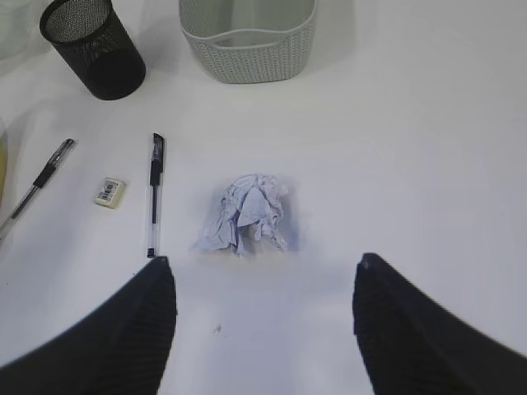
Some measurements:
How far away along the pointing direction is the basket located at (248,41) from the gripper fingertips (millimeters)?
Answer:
348 mm
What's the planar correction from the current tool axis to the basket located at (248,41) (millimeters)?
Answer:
7 mm left, 32 mm up
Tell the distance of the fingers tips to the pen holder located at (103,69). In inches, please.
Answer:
17 in
